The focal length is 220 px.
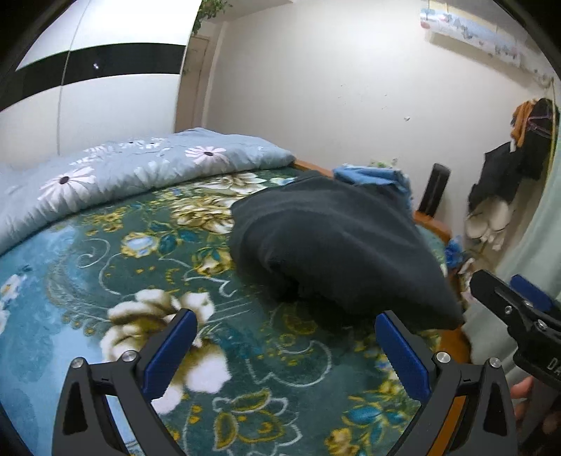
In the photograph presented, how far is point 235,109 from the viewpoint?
8.032 ft

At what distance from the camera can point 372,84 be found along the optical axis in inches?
53.79

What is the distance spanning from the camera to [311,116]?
1.87 m

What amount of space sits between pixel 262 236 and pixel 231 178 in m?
0.50

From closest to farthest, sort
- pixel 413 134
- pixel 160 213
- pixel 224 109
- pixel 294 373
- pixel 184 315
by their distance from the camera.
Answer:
pixel 184 315 → pixel 294 373 → pixel 160 213 → pixel 413 134 → pixel 224 109

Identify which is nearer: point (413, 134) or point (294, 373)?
point (294, 373)

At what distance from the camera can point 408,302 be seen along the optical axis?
19.9 centimetres

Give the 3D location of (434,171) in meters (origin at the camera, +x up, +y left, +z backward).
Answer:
(0.519, -1.040, -1.145)

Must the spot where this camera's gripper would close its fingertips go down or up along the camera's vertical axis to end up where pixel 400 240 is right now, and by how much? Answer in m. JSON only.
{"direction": "up", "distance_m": 0.042}

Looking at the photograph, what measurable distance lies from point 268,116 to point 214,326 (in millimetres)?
2546

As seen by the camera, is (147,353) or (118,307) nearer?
(147,353)

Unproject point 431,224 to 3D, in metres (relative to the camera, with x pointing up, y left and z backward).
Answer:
(0.079, -0.535, -0.644)

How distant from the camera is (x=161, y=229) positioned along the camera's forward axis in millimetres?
361

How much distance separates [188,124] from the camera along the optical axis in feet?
9.49

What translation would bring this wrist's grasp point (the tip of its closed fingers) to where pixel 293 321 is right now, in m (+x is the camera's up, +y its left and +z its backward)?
(-0.057, -0.013, -0.122)

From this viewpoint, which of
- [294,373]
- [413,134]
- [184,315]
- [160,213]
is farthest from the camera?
[413,134]

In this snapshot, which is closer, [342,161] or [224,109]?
[342,161]

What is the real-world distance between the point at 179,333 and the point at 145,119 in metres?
1.89

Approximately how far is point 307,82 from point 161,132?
1.49 metres

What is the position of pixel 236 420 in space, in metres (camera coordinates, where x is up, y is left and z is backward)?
(-0.155, 0.042, -0.142)

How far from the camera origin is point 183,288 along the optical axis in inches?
10.25

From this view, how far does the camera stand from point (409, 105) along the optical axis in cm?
126.1

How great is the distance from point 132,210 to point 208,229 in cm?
21.2

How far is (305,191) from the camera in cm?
31.5

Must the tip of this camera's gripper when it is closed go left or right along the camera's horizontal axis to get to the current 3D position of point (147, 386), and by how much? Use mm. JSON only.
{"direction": "left", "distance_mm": 49}

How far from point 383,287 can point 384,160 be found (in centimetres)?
179.4

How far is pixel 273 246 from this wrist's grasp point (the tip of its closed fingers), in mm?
85
